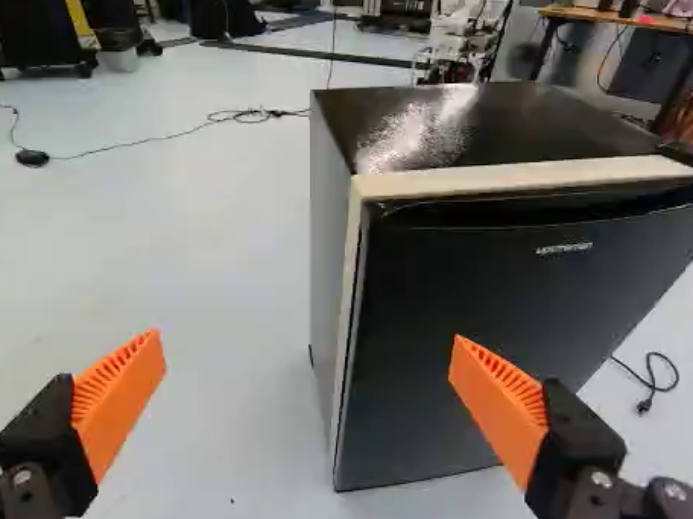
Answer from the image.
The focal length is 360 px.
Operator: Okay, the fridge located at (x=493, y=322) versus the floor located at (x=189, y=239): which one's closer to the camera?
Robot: The fridge
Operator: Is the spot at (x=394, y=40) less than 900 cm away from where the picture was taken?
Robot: Yes
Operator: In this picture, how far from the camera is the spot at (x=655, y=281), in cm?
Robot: Approximately 53.2 cm
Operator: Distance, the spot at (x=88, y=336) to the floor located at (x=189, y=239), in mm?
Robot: Approximately 579 mm
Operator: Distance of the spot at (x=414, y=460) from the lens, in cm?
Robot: Approximately 79.6 cm
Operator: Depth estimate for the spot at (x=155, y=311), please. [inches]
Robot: Approximately 47.9 in
